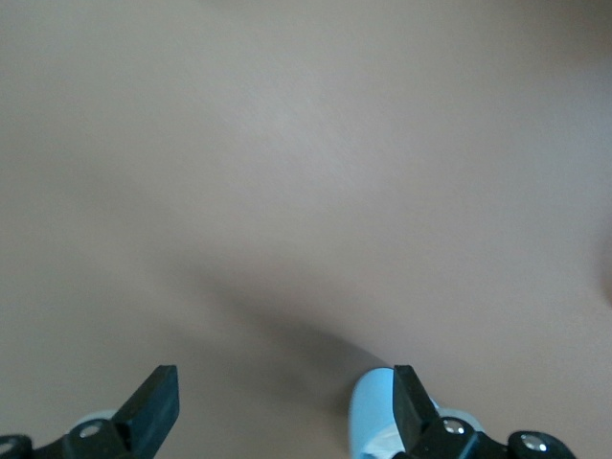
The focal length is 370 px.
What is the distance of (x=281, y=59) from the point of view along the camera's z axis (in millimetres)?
322

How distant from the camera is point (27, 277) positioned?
1.091 ft

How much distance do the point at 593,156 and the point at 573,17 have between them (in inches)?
4.75

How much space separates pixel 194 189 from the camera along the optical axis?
0.328 metres

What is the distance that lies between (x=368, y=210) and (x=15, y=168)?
1.028 feet

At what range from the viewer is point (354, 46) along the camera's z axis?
12.62 inches

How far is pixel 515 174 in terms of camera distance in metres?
0.324

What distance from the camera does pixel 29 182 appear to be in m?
0.328

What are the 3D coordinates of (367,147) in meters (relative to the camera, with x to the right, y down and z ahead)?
(0.054, -0.072, 0.325)

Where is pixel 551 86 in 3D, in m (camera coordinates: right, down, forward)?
(0.214, -0.125, 0.320)

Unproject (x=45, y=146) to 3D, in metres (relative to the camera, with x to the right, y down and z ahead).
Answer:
(-0.229, -0.073, 0.327)

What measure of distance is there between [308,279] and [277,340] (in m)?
0.063

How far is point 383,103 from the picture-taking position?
32.3cm

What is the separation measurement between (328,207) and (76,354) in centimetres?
26.5

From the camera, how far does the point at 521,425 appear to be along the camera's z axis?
0.335m

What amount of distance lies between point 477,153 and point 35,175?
390mm

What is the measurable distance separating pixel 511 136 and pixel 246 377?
319 mm

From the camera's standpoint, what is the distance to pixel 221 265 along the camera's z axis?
331mm
